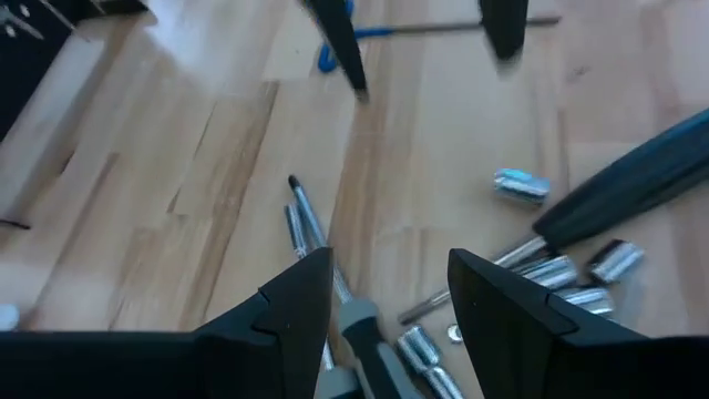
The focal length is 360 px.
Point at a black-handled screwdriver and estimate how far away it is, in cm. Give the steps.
Pixel: (663, 167)
Opposite edges: (594, 175), (622, 222)
Apparent span = √((622 - 594)² + (222 - 175)²) = 55 px
Physical span ≈ 2.5 cm
Distance from the camera = focal length · physical span / apparent span = 360 · 2.5 / 55 = 16.4 cm
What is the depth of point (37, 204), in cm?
30.9
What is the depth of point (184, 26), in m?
0.362
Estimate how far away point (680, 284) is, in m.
0.163
